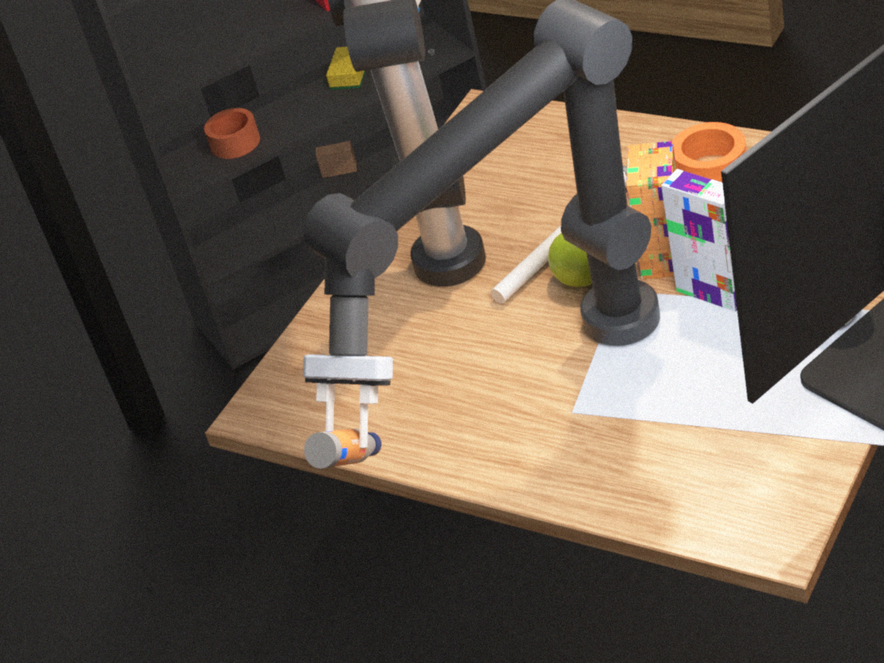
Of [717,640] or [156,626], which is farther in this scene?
[156,626]

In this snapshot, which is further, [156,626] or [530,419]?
[156,626]

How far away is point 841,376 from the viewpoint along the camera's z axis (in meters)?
2.27

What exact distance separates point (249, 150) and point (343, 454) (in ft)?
4.88

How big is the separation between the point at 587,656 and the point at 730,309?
2.772 ft

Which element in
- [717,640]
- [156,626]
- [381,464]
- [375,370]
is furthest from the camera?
[156,626]

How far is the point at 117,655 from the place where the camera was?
3222 millimetres

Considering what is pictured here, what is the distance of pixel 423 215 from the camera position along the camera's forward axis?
2.51 metres

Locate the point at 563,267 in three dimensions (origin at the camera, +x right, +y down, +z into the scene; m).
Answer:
(0.164, -0.086, 2.464)

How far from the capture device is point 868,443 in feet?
7.20

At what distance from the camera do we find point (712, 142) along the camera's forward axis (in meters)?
2.65

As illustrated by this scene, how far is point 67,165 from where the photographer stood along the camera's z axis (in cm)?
440.1

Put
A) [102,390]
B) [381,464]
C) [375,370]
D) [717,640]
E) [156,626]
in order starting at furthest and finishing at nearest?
[102,390] > [156,626] > [717,640] > [381,464] > [375,370]

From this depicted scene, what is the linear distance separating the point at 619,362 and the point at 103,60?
1.40 metres

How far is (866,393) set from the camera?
224.0cm

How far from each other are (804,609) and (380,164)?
52.21 inches

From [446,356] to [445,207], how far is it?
20.8 cm

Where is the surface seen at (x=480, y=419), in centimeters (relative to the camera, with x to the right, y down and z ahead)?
(5.0, 11.4, 235.4)

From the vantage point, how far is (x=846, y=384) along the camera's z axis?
225.9 centimetres

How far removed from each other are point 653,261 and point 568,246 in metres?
0.12

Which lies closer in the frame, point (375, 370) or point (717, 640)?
point (375, 370)

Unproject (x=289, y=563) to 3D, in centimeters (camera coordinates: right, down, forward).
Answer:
(-27.6, 42.1, 330.3)

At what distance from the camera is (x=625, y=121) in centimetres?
276.7
